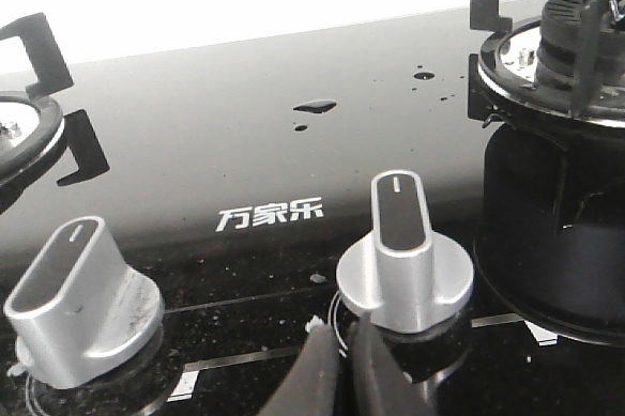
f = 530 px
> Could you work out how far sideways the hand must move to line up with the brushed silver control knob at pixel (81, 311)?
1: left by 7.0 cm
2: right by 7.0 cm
1: left by 7.0 cm
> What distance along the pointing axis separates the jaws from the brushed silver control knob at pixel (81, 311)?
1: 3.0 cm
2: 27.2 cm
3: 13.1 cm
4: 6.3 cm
1: 3.0 cm
